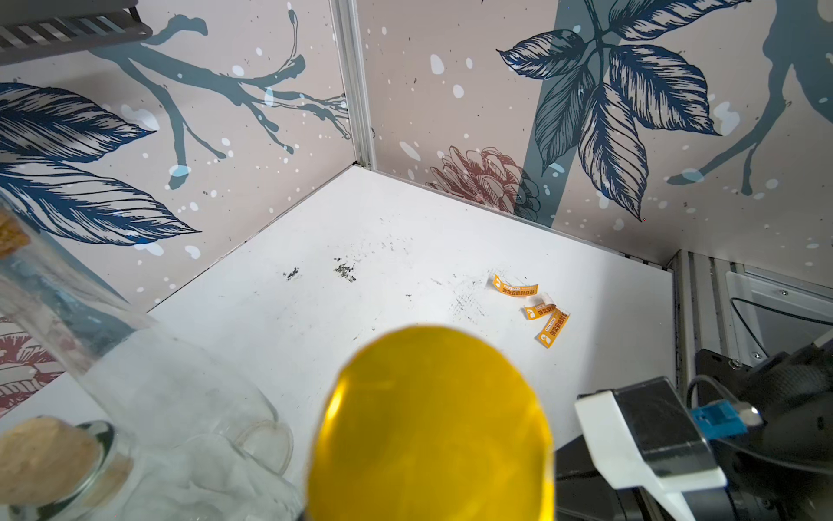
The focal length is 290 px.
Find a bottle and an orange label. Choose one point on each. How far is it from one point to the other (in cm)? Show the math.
Bottle: at (79, 473), depth: about 9.9 cm
Orange label: at (510, 290), depth: about 47.5 cm
Difference across the image: about 26.9 cm
Depth difference = 47.5 - 9.9 = 37.6 cm
Straight-line distance = sqrt(difference across the image^2 + depth difference^2) = sqrt(26.9^2 + 37.6^2) = 46.2 cm
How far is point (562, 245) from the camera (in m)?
0.55
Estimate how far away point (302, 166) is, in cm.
67.2
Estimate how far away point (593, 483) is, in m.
0.18
